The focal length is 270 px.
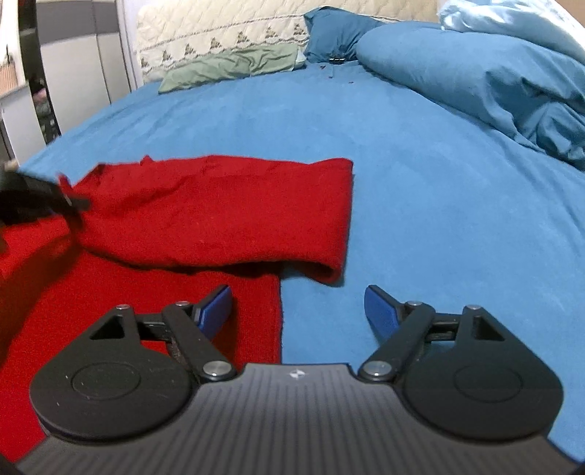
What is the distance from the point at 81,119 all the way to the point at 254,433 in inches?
61.73

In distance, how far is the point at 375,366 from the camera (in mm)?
60

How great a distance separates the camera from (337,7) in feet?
3.519

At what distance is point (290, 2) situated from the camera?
105.5 cm

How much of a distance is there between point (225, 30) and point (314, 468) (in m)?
1.622

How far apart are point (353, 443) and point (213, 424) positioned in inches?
1.06

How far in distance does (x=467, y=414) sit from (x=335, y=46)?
1.419 metres

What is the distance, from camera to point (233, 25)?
110.9 centimetres

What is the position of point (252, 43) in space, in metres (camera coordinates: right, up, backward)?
(-0.238, 1.016, -1.170)

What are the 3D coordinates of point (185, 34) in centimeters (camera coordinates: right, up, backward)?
(-61.9, 111.7, -111.3)

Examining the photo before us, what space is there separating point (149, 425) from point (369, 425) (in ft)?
0.140

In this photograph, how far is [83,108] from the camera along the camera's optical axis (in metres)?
0.973

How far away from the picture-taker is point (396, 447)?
1.42 inches

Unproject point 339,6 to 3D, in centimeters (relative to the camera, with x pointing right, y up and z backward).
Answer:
(22.6, 123.0, -107.0)

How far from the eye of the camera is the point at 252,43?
1.172m

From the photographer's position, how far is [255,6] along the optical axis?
1.060 meters

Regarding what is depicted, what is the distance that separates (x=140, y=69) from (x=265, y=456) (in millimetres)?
1800

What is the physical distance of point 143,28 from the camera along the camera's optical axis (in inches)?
42.10
